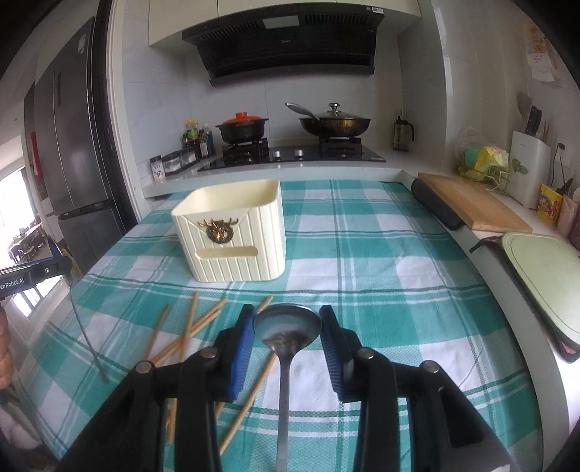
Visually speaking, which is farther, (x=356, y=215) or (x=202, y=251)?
(x=356, y=215)

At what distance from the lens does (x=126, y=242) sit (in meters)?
0.52

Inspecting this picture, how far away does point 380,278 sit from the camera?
328mm

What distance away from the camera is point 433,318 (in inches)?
9.71

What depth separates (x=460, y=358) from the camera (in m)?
0.19

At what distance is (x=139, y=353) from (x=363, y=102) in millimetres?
1391

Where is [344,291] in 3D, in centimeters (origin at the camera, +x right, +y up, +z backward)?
(8.5, -5.8, -31.6)

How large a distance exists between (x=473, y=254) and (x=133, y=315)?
1.976ft

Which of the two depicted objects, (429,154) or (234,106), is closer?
(429,154)

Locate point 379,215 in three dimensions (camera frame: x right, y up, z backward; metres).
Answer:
(0.225, 0.086, -0.500)

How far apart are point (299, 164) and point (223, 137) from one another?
0.45 m

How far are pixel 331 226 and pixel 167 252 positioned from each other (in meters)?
0.37

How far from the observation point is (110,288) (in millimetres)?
355

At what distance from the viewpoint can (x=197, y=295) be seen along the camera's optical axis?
1.064 feet

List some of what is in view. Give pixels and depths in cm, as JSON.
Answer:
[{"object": "cream box", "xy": [232, 232], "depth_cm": 29.9}, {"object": "smaller spoon", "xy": [287, 325], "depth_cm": 11.0}]

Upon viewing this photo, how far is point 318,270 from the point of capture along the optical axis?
35.9cm

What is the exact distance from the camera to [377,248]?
1.290 feet

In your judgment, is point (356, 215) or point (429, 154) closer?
point (356, 215)
